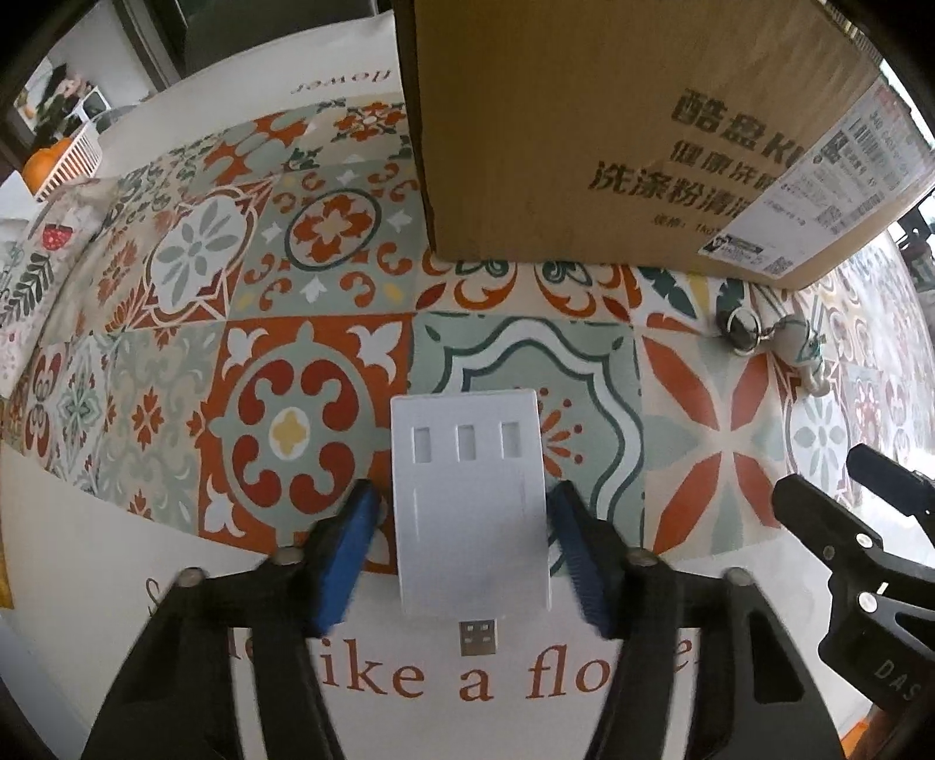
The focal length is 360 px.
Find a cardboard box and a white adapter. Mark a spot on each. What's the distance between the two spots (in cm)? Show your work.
Cardboard box: at (709, 135), depth ≈ 6.5 cm
White adapter: at (468, 479), depth ≈ 11.1 cm
Gap in the image plane ≈ 12.4 cm
Depth gap = 11.1 - 6.5 = 4.6 cm
Distance = √(gap in the image plane² + depth gap²) = √(12.4² + 4.6²) = 13.2 cm
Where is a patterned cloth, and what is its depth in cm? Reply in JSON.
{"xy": [228, 344], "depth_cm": 13.9}
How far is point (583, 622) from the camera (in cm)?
11.3
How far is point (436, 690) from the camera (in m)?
0.11
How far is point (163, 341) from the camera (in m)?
0.14
